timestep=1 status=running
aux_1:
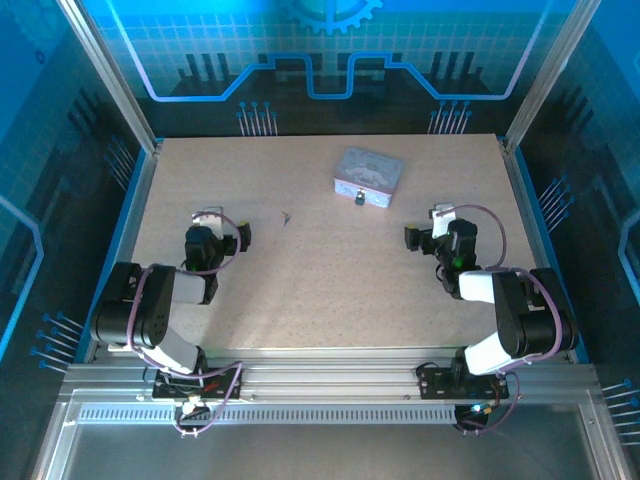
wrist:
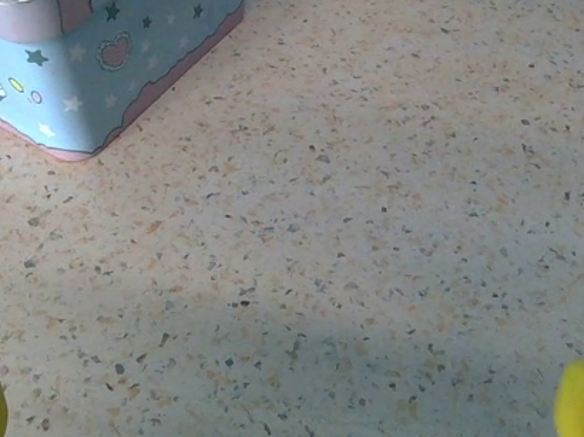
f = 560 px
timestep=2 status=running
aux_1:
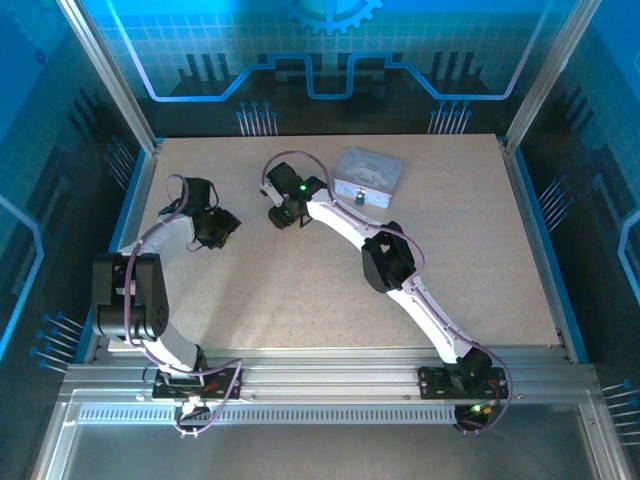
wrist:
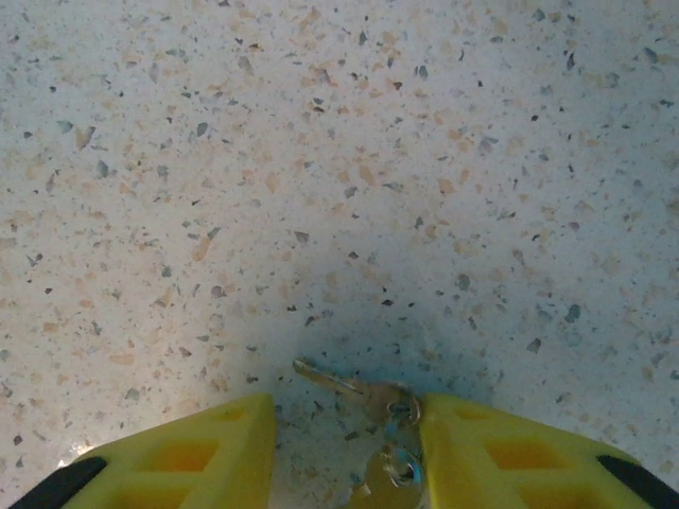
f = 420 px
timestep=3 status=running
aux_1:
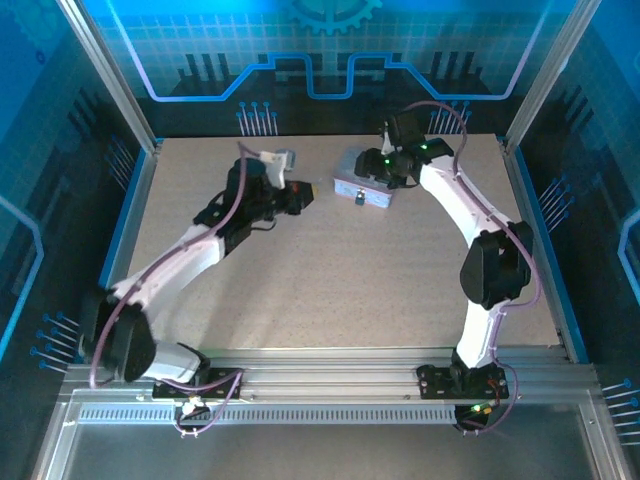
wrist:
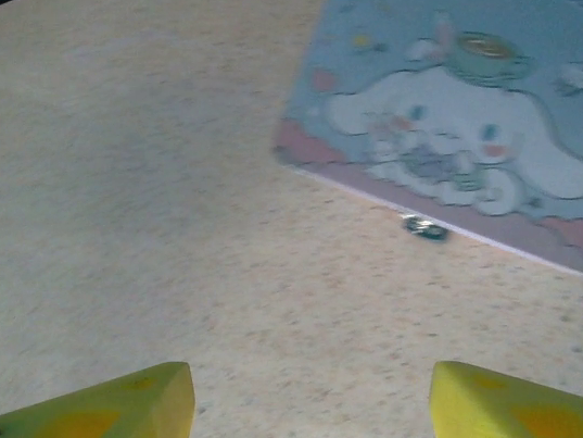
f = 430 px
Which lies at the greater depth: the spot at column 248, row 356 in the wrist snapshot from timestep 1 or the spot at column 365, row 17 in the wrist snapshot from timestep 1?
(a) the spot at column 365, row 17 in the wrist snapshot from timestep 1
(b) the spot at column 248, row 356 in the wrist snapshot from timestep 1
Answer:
(a)
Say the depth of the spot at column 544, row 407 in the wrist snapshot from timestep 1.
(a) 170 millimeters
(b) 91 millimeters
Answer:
(a)
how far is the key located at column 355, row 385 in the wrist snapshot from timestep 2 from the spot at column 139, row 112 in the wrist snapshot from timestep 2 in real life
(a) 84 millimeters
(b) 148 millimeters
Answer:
(a)
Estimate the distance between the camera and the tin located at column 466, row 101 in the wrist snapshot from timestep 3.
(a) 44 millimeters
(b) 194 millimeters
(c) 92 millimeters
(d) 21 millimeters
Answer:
(b)
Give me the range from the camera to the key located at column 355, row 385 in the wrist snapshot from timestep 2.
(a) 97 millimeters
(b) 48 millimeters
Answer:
(a)
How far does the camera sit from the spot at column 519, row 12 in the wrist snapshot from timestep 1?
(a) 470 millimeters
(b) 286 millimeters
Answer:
(b)
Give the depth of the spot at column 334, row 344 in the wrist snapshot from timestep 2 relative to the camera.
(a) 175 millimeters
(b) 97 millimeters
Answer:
(b)
